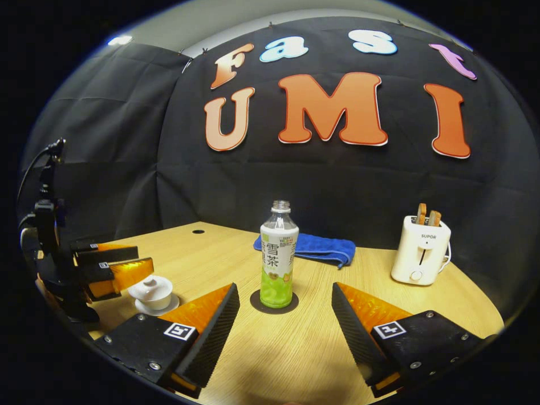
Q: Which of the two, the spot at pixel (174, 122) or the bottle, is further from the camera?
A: the spot at pixel (174, 122)
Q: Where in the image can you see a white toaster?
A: (421, 251)
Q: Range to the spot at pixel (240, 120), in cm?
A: roughly 63.4 centimeters
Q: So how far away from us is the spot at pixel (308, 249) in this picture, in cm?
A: roughly 49.5 centimeters
